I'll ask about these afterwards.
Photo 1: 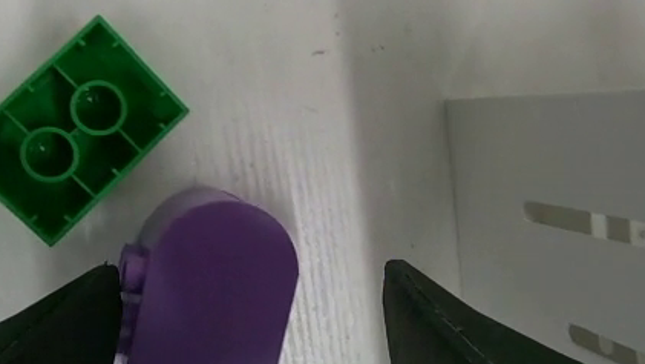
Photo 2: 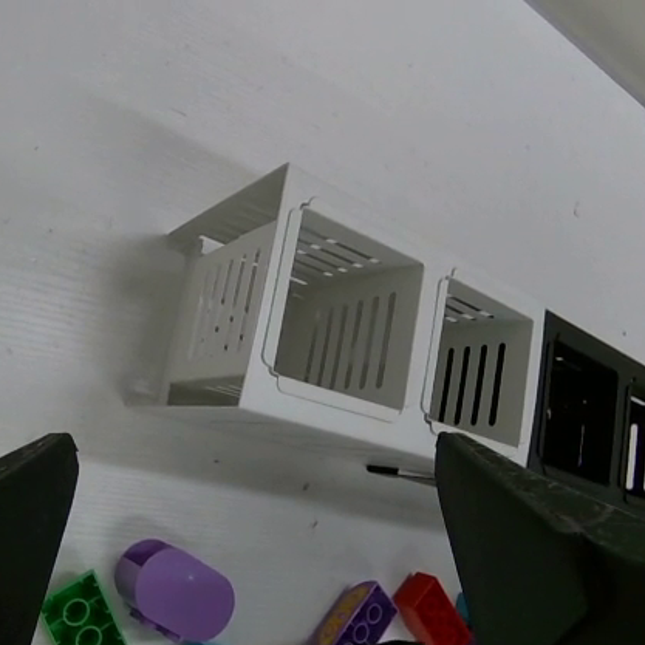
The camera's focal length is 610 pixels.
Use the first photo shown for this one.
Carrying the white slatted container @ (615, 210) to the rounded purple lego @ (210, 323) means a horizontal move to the left in the frame.
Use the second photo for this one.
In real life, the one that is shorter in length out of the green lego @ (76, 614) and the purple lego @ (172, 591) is the green lego.
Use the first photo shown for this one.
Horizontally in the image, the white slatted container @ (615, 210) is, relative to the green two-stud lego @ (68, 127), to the right.
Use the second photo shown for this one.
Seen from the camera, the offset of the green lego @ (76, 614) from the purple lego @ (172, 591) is 4.6 cm left, 0.7 cm down and 1.5 cm back.
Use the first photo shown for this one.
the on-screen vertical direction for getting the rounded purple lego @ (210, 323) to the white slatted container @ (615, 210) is up
